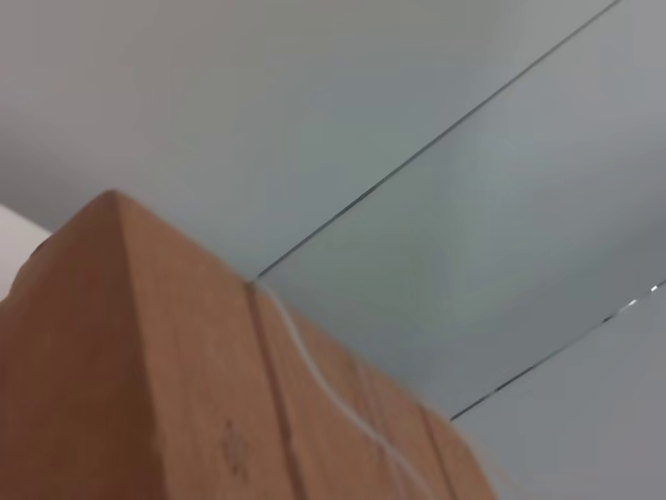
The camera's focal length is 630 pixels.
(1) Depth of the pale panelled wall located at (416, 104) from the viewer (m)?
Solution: 0.610 m
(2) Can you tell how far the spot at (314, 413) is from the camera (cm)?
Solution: 32.1 cm
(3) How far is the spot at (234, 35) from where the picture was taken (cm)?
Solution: 53.9 cm
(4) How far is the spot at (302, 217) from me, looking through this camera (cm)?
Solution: 65.5 cm
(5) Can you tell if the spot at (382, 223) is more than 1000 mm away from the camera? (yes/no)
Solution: no
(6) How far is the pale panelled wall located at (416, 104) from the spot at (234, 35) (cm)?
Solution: 18.3 cm
